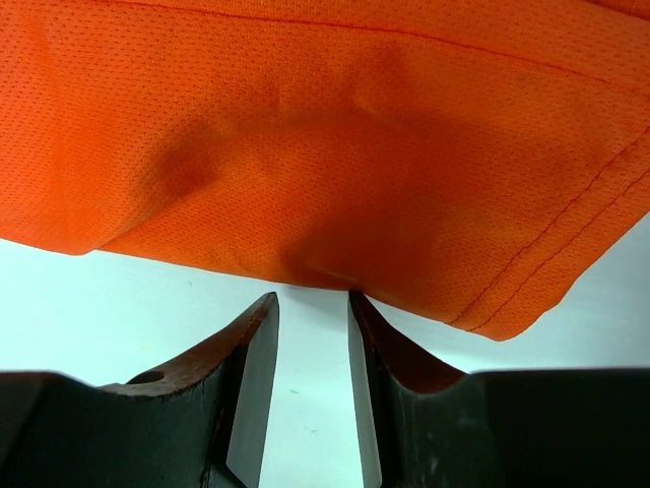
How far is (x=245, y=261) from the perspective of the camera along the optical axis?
0.141m

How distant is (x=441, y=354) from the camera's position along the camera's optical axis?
0.172m

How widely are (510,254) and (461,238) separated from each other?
1.4 centimetres

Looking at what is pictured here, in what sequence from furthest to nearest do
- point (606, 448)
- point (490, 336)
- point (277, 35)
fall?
point (490, 336) > point (277, 35) > point (606, 448)

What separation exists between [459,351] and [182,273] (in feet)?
0.396

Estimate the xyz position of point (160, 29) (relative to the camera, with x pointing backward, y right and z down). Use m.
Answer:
(-0.089, -0.037, -0.048)

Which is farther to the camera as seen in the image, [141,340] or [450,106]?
[141,340]

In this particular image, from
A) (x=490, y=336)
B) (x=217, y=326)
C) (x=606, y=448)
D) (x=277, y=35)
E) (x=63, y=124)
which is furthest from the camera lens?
(x=217, y=326)

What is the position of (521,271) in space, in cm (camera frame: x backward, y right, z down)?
(-11.6, 5.7, 0.7)

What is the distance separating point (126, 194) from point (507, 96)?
106mm

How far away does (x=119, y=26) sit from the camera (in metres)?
0.089

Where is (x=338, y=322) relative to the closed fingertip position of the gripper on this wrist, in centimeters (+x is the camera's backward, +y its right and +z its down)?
(-2.2, 1.0, 1.3)

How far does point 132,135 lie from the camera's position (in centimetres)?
10.7

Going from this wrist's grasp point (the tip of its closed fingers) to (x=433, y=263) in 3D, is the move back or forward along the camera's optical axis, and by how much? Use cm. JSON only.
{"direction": "back", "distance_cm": 2.3}

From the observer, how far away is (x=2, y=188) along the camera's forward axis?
12.7cm

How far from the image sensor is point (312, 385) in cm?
21.0

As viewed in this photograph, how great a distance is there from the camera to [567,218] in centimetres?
10.4

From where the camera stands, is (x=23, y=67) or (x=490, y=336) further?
(x=490, y=336)

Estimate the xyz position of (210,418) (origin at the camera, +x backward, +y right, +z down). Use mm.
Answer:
(-64, -19, 27)

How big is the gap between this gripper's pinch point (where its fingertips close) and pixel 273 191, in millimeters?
46

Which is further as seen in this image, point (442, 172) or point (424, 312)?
point (424, 312)

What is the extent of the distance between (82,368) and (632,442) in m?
0.286

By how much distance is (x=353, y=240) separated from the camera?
0.426ft

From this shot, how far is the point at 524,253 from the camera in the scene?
114 millimetres

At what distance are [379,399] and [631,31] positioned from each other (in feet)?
0.278

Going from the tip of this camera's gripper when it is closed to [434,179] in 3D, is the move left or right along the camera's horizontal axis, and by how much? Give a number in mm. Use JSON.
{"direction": "right", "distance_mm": 35}

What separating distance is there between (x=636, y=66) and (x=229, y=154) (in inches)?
3.86
